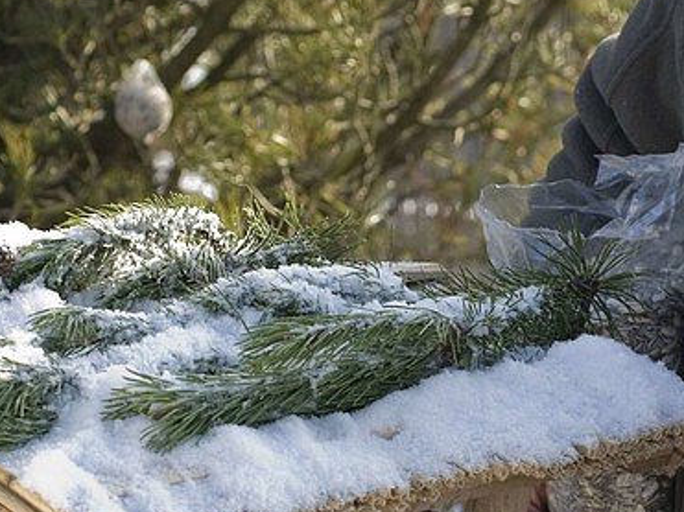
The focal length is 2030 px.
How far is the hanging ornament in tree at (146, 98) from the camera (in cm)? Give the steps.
Edge pixels: (142, 59), (142, 146)
Physical size ≈ 12.1 cm
Size in pixels = 146 - 59 = 87 px
Distance from the camera = focal length · physical size / size in pixels = 2030 · 12.1 / 87 = 282.3 cm
